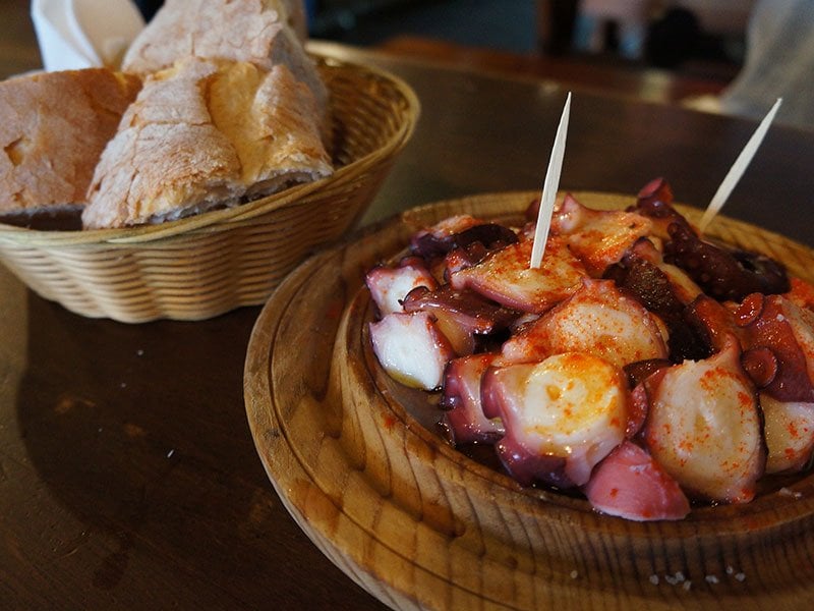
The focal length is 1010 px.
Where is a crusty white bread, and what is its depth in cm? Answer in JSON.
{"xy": [207, 143], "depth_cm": 35.2}
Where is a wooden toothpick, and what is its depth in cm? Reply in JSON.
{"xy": [550, 187], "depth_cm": 30.6}
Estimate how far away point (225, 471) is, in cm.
32.8
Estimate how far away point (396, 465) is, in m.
0.298
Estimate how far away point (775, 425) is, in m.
0.290
